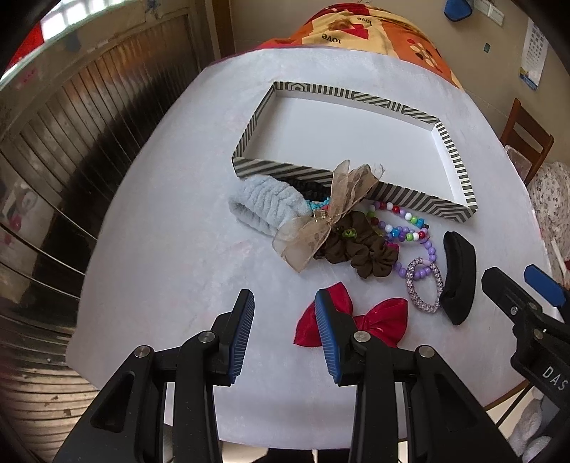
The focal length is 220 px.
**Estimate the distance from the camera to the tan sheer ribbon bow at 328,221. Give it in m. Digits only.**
0.192

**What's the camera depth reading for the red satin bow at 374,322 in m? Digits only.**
0.174

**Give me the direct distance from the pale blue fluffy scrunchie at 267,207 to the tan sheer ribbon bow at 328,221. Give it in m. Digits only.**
0.059

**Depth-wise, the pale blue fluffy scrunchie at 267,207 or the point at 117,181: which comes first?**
pale blue fluffy scrunchie at 267,207

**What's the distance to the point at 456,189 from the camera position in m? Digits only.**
0.258

